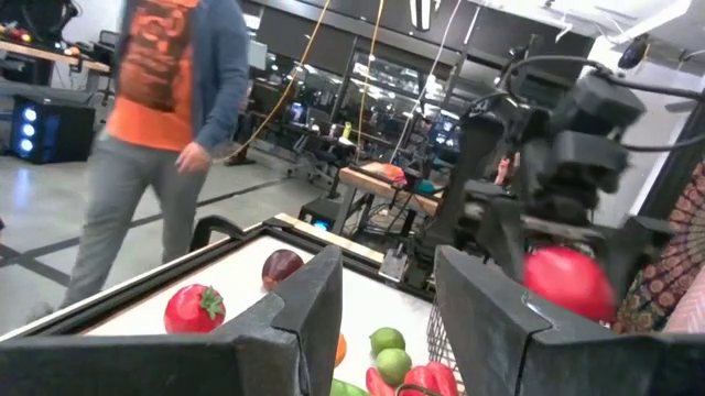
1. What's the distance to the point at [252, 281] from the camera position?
61.7cm
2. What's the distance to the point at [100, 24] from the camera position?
342.6cm
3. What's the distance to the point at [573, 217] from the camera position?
31.2cm
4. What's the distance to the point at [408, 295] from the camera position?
76.5cm
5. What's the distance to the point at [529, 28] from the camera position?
412.2cm
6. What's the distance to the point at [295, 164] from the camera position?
472.0cm
